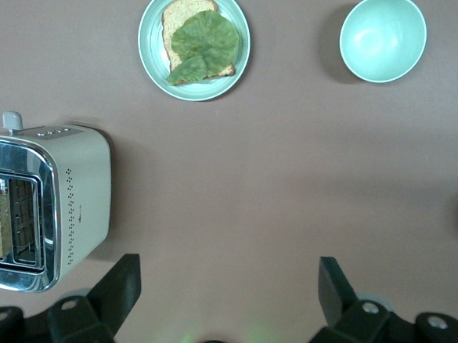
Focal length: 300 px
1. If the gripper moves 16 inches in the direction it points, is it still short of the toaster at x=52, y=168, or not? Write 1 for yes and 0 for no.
0
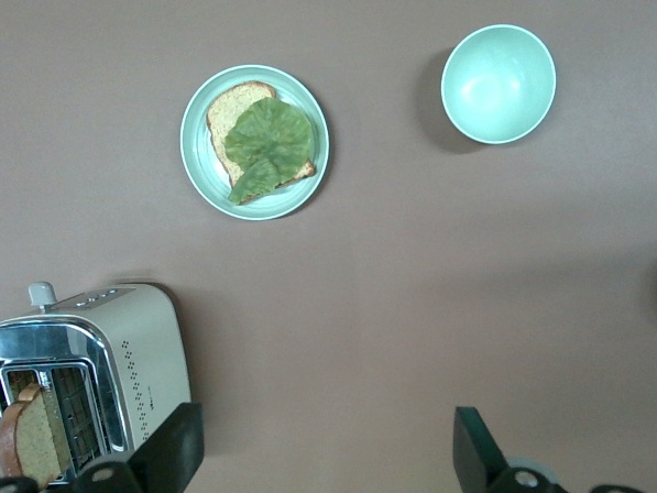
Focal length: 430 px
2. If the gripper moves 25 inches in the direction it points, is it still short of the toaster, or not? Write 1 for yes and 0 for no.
0
